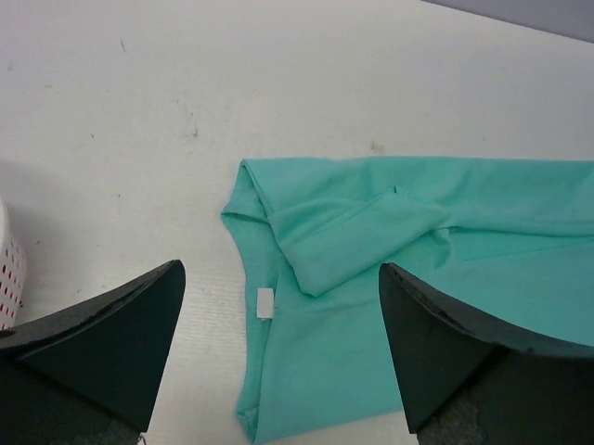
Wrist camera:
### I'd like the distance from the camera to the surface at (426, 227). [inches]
Approximately 13.7 inches.

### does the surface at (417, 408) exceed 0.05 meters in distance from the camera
yes

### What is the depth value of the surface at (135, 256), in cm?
About 31.4 centimeters.

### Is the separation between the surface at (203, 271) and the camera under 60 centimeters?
yes

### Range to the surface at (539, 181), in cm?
Roughly 41.9 centimeters.

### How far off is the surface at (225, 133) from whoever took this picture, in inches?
Its depth is about 14.7 inches.

